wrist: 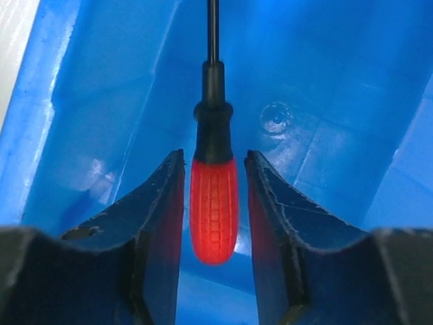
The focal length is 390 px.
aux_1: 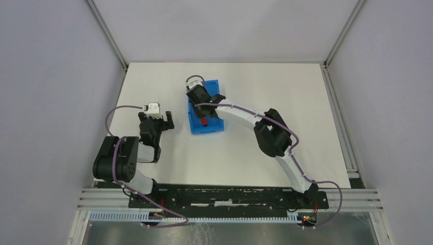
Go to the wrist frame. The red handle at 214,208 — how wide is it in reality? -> 1.8 centimeters
